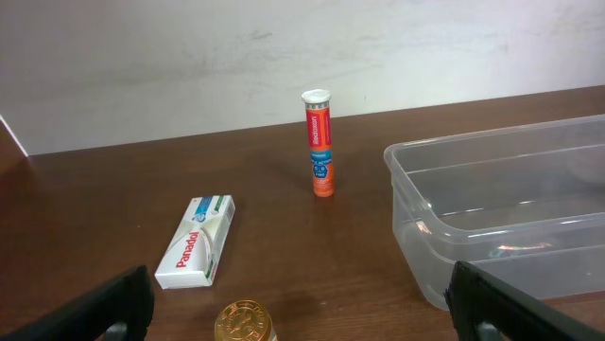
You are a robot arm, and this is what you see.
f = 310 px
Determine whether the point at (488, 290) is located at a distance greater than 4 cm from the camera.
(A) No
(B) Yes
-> B
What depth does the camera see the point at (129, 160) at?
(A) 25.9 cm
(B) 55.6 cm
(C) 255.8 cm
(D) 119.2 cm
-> B
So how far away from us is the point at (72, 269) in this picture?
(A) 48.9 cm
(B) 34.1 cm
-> B
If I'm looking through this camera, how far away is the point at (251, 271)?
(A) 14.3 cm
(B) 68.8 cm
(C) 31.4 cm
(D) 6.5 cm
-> C
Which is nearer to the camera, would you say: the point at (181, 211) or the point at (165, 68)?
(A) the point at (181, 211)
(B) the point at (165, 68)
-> A
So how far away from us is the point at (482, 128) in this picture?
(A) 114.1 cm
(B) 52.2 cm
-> B
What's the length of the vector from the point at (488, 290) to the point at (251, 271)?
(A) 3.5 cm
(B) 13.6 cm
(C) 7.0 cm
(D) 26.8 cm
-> D
